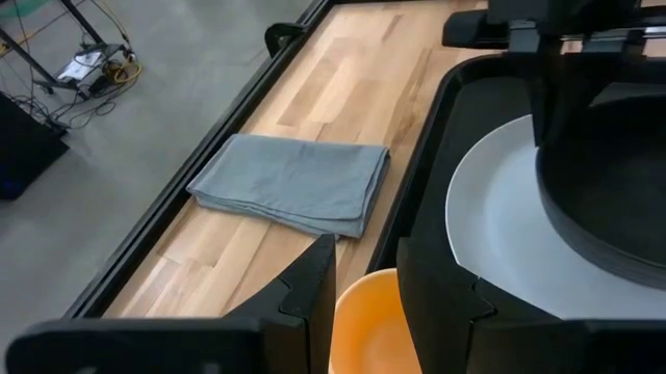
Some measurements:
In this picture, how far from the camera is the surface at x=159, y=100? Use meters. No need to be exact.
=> 2.4 m
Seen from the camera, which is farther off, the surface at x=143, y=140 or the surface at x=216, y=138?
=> the surface at x=143, y=140
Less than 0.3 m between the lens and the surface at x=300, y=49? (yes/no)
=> no
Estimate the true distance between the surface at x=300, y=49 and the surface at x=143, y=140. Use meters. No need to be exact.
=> 2.0 m
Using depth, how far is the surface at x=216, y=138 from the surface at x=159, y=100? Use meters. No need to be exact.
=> 2.3 m
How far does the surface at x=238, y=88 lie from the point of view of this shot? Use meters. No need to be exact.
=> 2.3 m
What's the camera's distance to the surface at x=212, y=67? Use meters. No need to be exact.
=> 2.6 m
